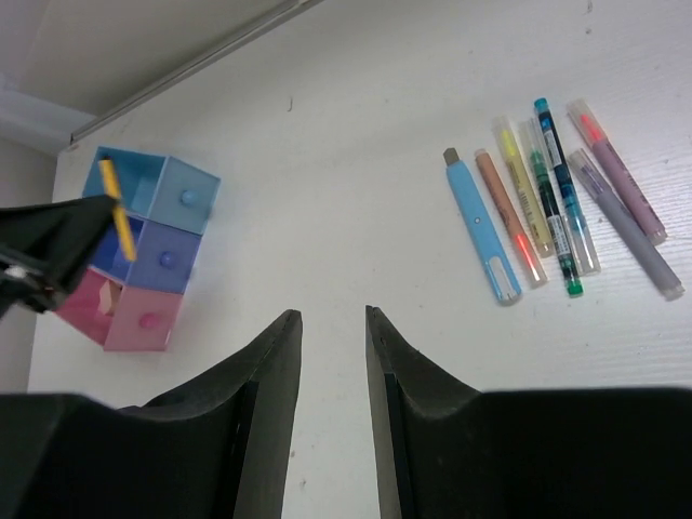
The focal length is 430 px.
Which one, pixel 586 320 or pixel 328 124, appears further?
pixel 328 124

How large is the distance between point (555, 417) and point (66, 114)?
0.985 m

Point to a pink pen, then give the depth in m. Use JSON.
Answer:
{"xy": [614, 168], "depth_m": 0.293}

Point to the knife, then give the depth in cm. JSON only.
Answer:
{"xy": [117, 211], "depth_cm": 33.5}

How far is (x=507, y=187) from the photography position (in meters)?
0.339

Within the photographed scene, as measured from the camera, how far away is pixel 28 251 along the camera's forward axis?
0.289m

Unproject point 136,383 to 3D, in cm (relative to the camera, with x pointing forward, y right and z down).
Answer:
(53.2, -26.5, 15.1)

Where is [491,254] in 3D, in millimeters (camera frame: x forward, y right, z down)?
(327, 110, -6)

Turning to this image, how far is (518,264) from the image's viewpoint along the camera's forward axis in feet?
1.060

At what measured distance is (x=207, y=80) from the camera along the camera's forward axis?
22.88 inches

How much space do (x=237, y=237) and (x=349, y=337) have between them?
0.190 metres

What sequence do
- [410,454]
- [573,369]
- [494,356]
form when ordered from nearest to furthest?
1. [410,454]
2. [573,369]
3. [494,356]

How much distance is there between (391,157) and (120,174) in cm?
39.7

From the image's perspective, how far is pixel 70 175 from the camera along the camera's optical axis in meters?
0.736

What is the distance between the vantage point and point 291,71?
49.7 centimetres

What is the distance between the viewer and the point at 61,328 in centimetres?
65.2

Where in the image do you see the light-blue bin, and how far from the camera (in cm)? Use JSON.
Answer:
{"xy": [135, 182], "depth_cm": 60.0}

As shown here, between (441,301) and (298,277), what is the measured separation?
0.494 feet

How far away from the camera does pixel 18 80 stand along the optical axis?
70.9cm

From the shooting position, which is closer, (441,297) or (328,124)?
(441,297)

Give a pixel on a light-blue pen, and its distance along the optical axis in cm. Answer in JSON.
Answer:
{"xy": [481, 229], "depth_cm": 33.5}
